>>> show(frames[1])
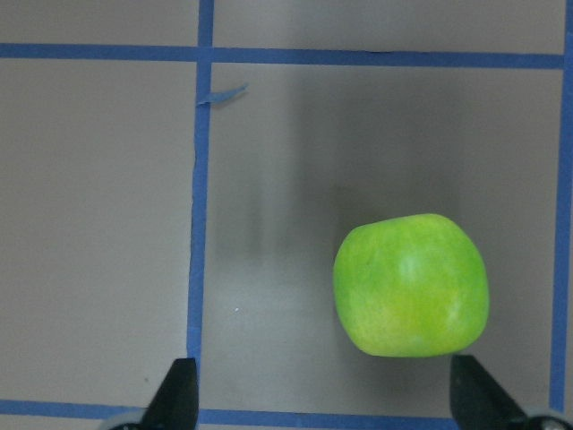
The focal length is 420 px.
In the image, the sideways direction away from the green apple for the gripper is left.
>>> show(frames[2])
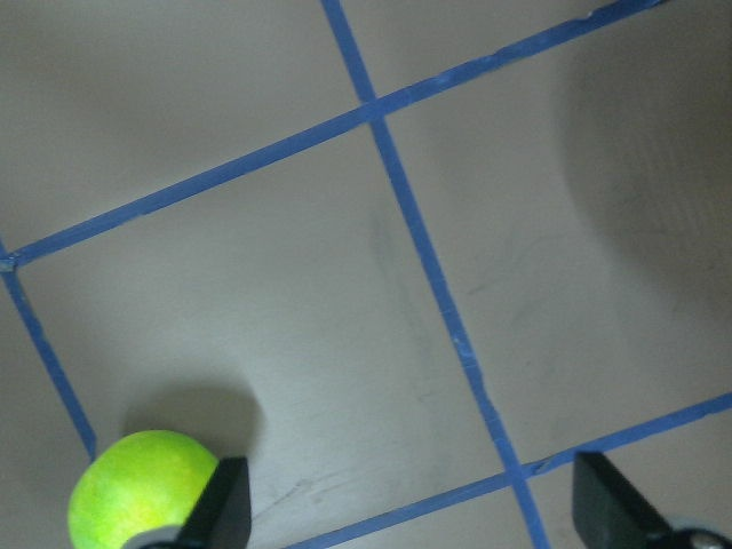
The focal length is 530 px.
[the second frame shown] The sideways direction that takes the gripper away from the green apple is right.
